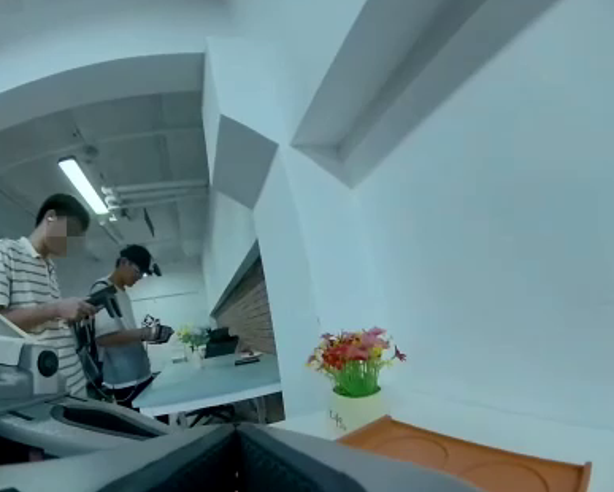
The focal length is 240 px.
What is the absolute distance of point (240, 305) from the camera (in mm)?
2471

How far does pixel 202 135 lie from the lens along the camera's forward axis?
8.250ft

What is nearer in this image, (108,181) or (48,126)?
(48,126)

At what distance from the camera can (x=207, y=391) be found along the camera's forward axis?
83.6 cm

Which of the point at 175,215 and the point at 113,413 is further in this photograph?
the point at 175,215

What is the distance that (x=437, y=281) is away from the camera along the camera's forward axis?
19.97 inches

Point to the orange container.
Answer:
(491,480)

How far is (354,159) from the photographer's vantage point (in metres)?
0.729

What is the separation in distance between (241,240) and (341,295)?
3.647 feet

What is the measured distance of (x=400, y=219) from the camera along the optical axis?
0.599 meters

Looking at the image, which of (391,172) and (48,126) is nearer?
(391,172)

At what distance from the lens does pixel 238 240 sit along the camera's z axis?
166.6cm

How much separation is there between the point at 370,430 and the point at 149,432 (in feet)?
0.876

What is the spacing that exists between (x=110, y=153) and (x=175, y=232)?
2070 millimetres

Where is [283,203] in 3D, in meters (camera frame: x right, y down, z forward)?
(-0.068, -0.127, 0.740)

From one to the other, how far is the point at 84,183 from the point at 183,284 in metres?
2.914

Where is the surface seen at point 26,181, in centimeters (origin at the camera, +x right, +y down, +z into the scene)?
(-325.3, -108.6, 173.3)

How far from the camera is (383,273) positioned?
650 mm
